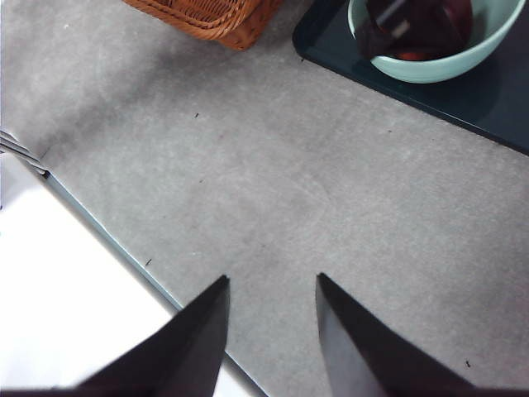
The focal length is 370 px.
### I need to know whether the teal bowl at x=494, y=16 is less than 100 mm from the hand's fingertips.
No

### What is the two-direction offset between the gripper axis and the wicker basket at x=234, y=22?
Left 3.3 cm; up 9.6 cm

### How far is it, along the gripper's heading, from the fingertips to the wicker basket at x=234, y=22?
26.2 cm

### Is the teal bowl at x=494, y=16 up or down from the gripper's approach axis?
Up

